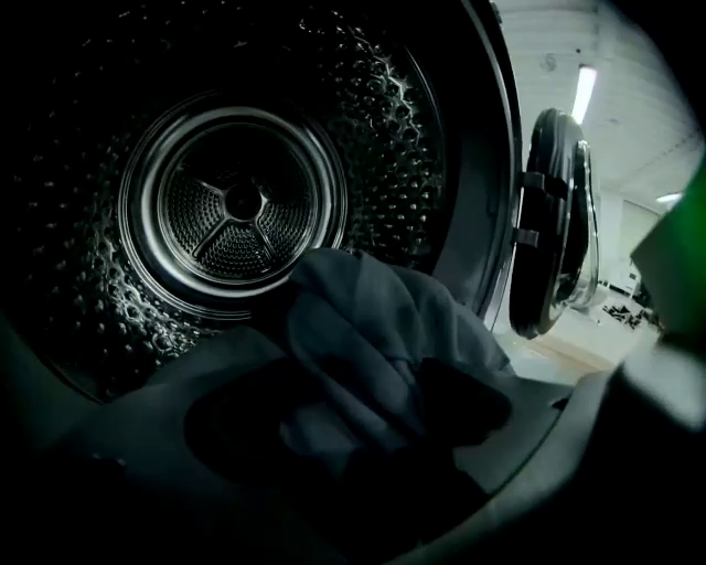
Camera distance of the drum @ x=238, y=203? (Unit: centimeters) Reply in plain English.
That's 34.1 cm.
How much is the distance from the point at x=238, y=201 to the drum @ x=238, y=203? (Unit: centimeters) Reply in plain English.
The distance is about 0.5 cm.
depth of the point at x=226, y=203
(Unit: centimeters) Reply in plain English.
32.3 cm.
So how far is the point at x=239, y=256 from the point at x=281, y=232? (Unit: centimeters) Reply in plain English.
Somewhere around 13.2 cm.
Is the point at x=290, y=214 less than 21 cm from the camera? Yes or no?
No
